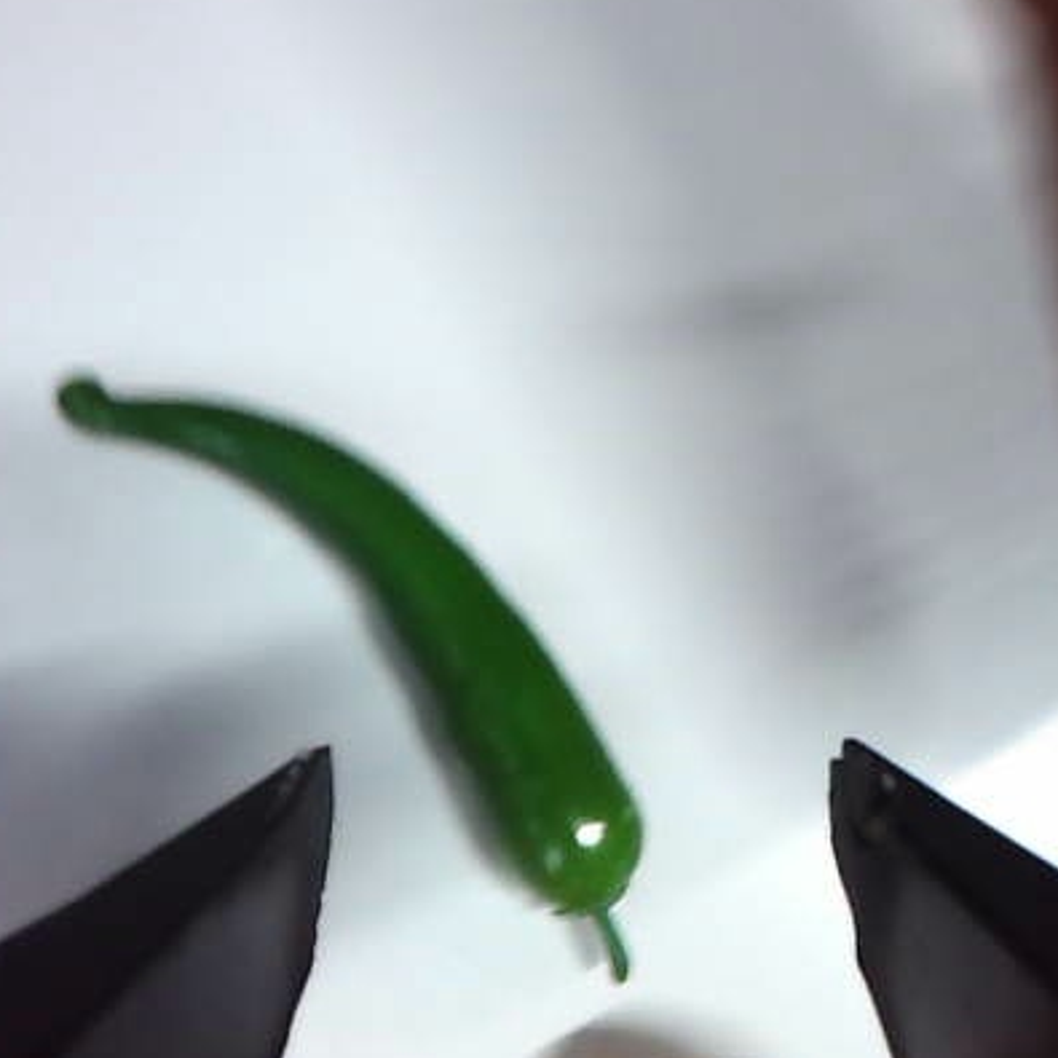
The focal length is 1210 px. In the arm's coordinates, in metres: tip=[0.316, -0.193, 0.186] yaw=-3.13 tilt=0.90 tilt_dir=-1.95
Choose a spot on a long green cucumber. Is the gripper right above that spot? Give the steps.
Long green cucumber: pixel (424, 606)
Going straight down, the gripper lands at: (255, 987)
Gap right in the picture ≈ 0.021 m
Gap up in the picture ≈ 0.078 m
Picture right, in the arm's axes = (cos(yaw), sin(yaw)) = (cos(-3.13), sin(-3.13)) = (-1.000, -0.012)
Picture up, in the arm's axes = (-sin(yaw), cos(yaw)) = (0.012, -1.000)
Move = gap right * picture right + gap up * picture up = 0.021 * (-1.000, -0.012) + 0.078 * (0.012, -1.000) = (-0.020, -0.078) m
Target = tip + move = (0.316, -0.193) + (-0.020, -0.078) = (0.296, -0.271) m
Length of the move = sqrt((-0.020)^2 + (-0.078)^2) = 0.081 m
Lined up (within 0.02 m)? 0.081 >= 0.02, so no
